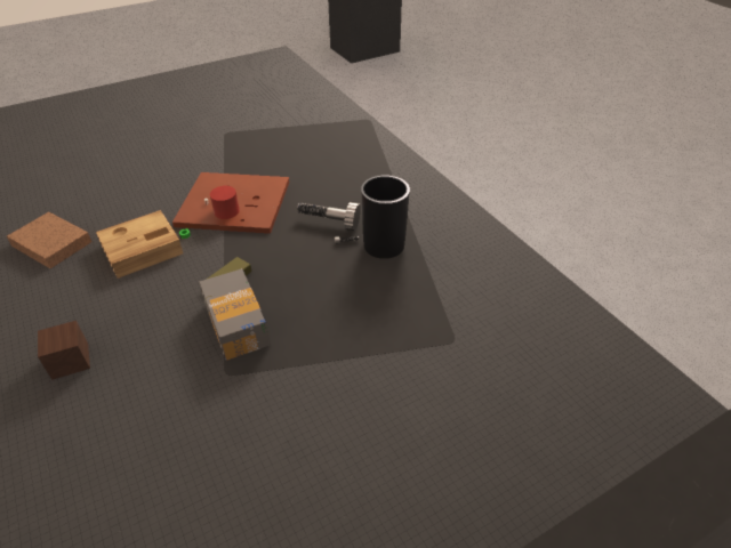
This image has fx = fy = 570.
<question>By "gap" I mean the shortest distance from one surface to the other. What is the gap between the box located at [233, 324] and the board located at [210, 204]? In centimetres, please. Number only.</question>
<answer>14.7</answer>
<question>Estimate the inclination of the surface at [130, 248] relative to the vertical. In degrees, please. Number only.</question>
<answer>89</answer>
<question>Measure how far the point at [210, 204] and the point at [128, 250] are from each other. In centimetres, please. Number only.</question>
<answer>18.2</answer>
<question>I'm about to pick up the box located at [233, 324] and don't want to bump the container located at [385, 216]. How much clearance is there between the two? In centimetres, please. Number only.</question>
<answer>20.9</answer>
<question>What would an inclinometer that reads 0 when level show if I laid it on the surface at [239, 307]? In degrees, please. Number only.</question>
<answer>0</answer>
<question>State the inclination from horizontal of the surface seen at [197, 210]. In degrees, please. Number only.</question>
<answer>0</answer>
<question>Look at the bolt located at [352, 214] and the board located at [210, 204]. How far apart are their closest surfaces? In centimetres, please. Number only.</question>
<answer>4.3</answer>
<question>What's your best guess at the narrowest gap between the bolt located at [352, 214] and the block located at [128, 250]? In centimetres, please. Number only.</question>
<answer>20.7</answer>
